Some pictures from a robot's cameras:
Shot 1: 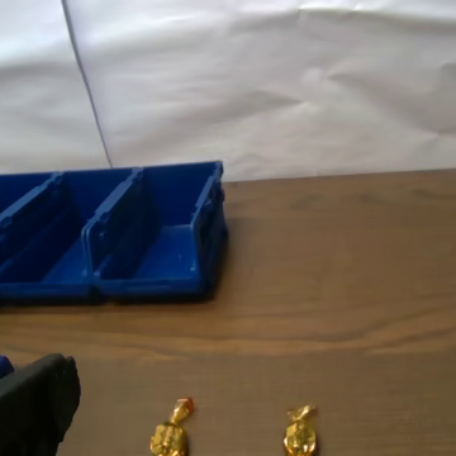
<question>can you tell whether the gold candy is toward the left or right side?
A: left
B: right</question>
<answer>B</answer>
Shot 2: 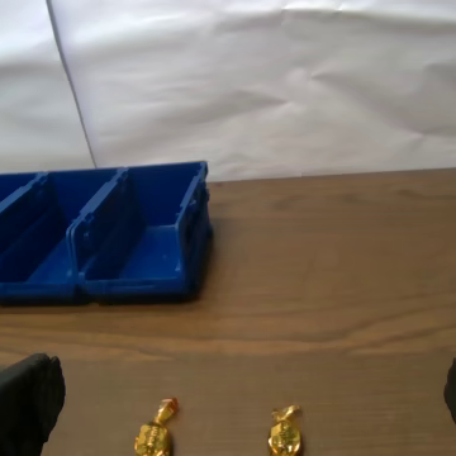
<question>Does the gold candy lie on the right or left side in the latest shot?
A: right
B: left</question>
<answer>B</answer>
